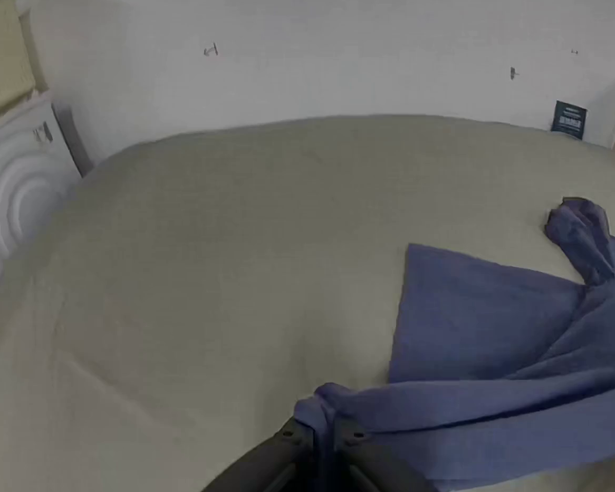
Tell me the distance between the camera and the surface at (322, 277). (Unit: inches) Digits only.
12.7
is the surface at (371, 128) closer than 18 in to the camera
(Y/N)
N
Which one is less deep in the scene, the surface at (147, 272) or the surface at (336, 85)?
surface at (147, 272)
Please determine whether the surface at (307, 244) is closer to the camera than the surface at (527, 170). (Y/N)
Y
How far from the camera would you say the surface at (496, 201) is in inches? Digits only.
16.5
The surface at (147, 272) from the surface at (496, 201), distance in inches? Digits only.
21.0
What's the distance between the surface at (322, 277) and the surface at (527, 170) in inches? Digits only.
20.9
